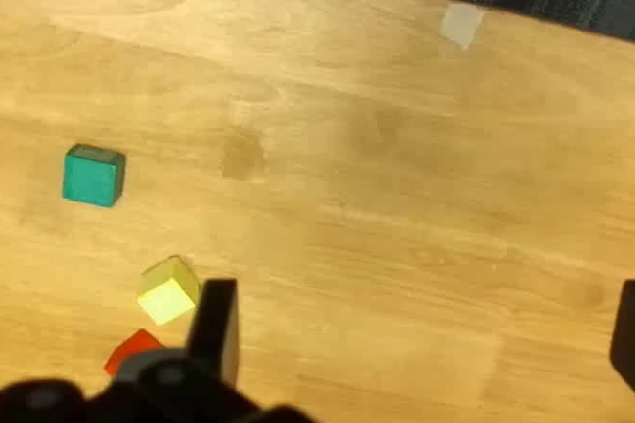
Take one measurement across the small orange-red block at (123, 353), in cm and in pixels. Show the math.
Real span ≈ 4.8 cm
Edges: (104, 365), (155, 336)
Span in pixels = √((155 - 104)² + (365 - 336)²) = 59 px
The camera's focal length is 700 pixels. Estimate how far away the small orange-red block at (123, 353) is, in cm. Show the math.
Depth = focal length · real span / span in pixels = 700 · 4.8 / 59 = 56.9 cm
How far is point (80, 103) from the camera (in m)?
0.467
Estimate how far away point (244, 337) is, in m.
0.536
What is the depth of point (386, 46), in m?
0.442
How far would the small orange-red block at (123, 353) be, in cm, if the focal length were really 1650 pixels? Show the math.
Depth = focal length · real span / span in pixels = 1650 · 4.8 / 59 = 134.2 cm
